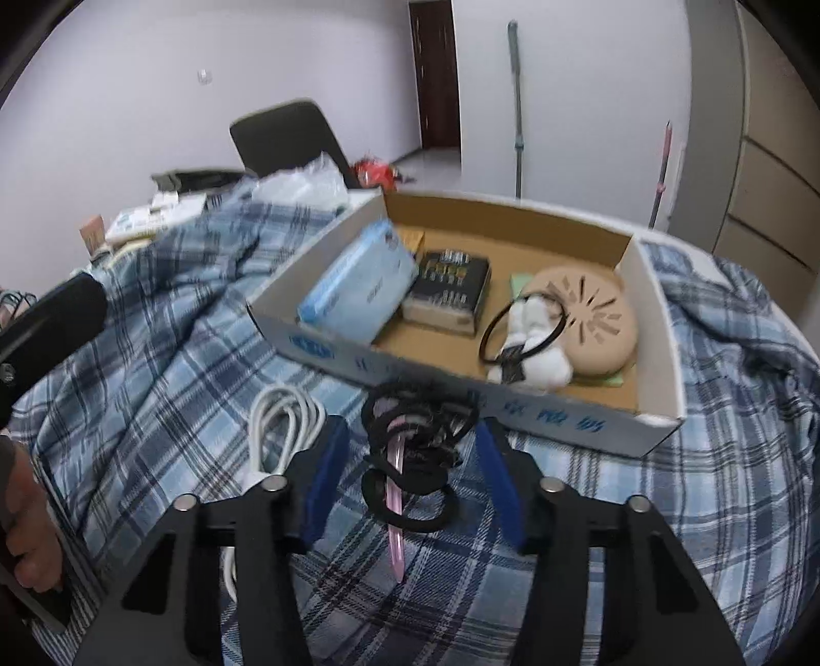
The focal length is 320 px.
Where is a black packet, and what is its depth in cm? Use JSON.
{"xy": [451, 287], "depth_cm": 19.8}
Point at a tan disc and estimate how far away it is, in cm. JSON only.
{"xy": [594, 313], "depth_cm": 17.0}
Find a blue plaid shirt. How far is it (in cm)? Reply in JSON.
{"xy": [153, 359], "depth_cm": 19.1}
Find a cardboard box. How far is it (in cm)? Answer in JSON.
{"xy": [512, 410], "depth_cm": 13.4}
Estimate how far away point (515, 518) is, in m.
0.07
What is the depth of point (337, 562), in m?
0.11
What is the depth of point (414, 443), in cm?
13.0
